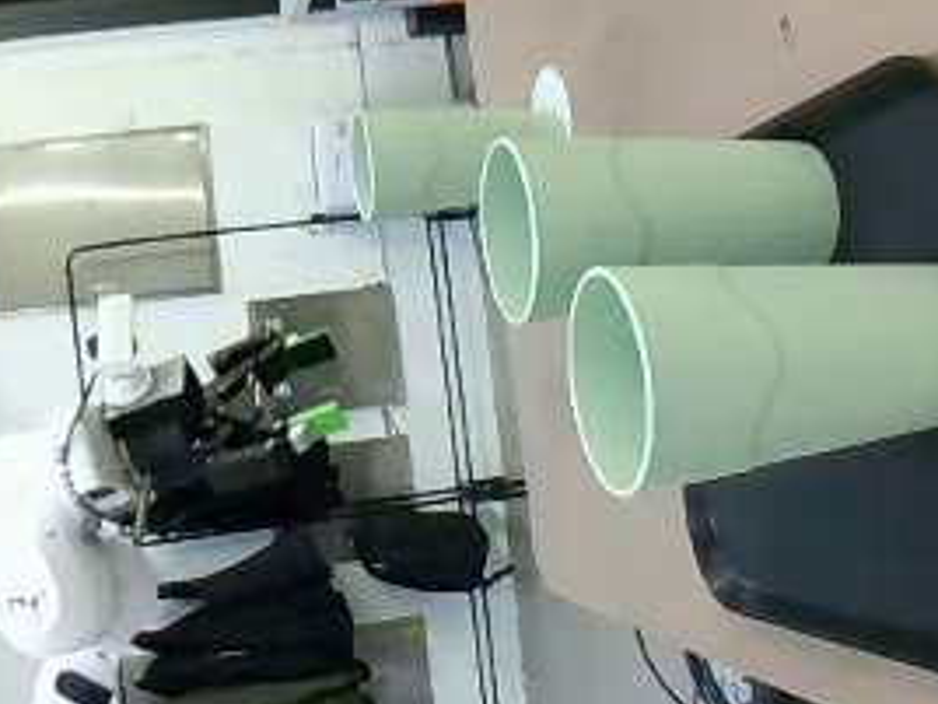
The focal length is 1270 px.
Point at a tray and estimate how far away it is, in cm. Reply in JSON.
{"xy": [894, 548], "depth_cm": 57.4}
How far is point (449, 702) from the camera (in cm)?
441.3
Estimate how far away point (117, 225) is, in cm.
414.1
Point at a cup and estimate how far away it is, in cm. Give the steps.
Pixel: (708, 373)
Endpoints: (784, 267), (784, 460)
Apparent size = 460 − 267 = 193 px
Physical size ≈ 7.2 cm
Depth = focal length × physical size / apparent size = 1270 × 7.2 / 193 = 47.4 cm
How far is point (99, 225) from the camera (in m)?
4.124
